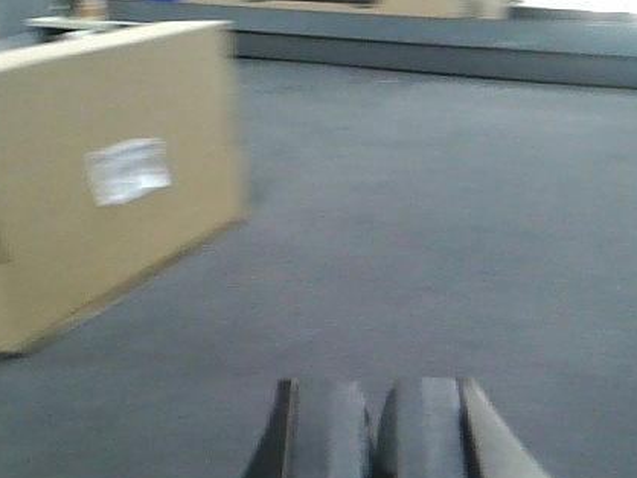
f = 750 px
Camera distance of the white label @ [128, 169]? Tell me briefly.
Close to 53.1 centimeters.
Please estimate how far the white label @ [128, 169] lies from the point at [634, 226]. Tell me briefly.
Straight line: 36.4 centimeters.
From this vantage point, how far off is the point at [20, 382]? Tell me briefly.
Somewhere near 40.1 centimeters.
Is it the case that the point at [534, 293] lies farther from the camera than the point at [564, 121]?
No
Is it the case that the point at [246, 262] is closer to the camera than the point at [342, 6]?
Yes
